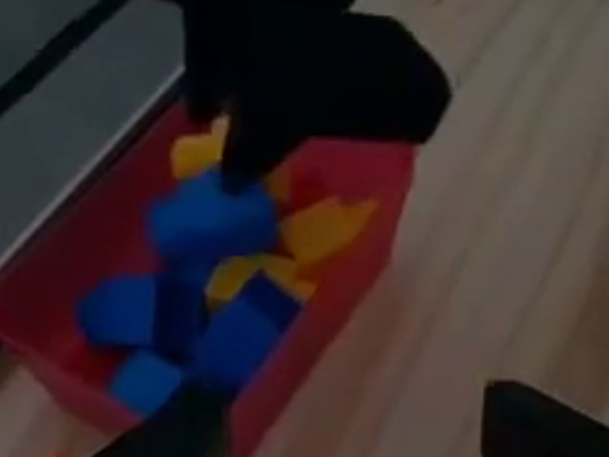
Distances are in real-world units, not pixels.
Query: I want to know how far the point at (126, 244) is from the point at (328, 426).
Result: about 136mm
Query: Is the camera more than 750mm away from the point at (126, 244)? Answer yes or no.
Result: no
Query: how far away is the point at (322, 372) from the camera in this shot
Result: about 403mm
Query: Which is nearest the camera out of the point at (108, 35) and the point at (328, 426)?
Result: the point at (328, 426)
